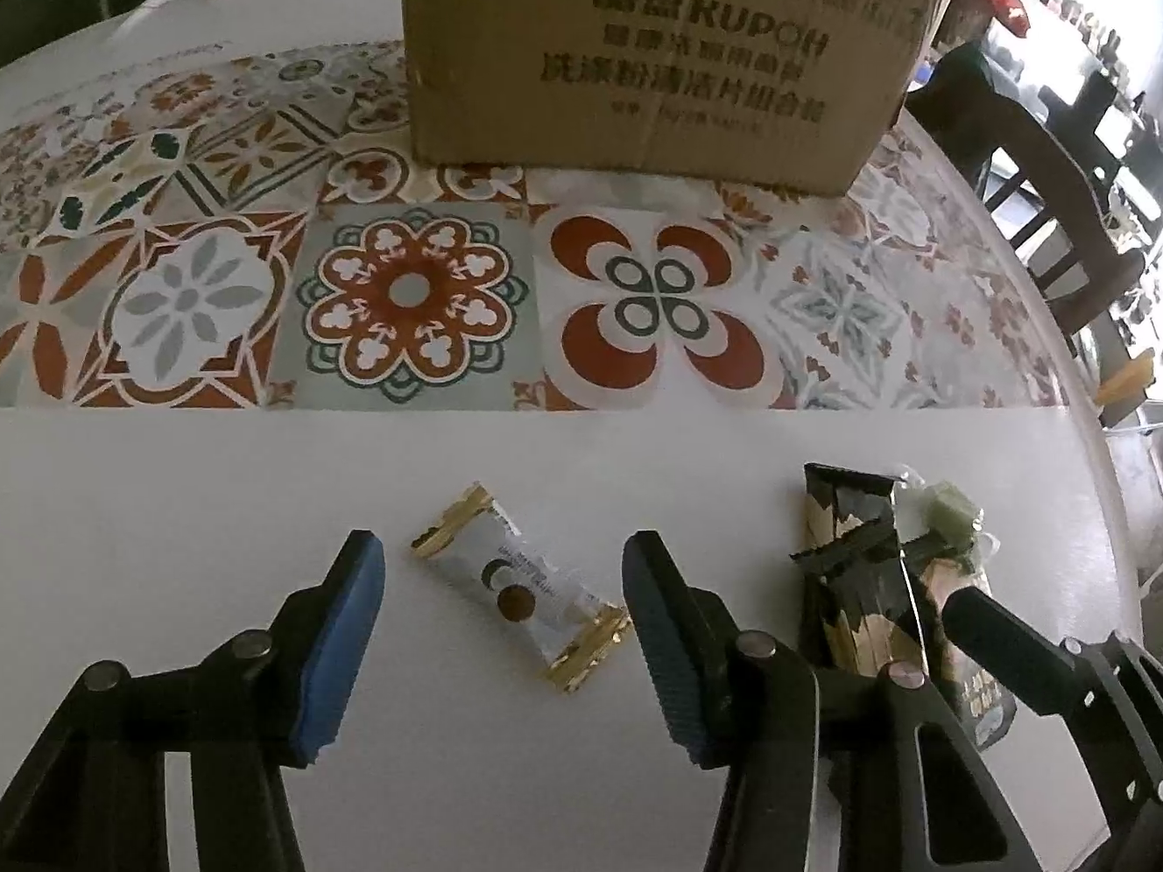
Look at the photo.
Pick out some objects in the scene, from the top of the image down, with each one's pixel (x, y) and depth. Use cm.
white gold candy wrapper: [475, 544], 13.9 cm
black snack packet: [861, 615], 11.5 cm

